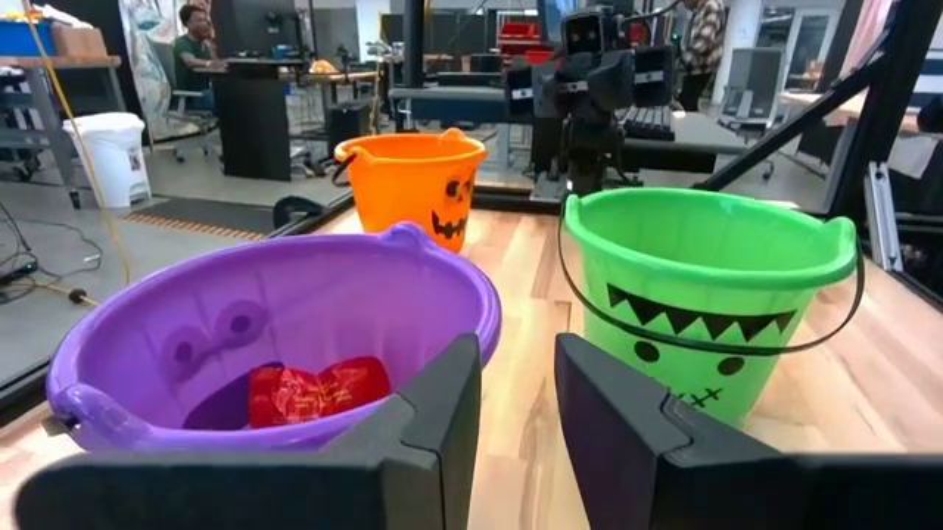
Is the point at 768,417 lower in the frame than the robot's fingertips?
yes
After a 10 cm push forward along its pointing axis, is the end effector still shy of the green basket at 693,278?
yes
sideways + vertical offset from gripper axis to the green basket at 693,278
right: 10.4 cm / down: 3.5 cm
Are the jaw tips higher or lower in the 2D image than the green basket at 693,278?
lower
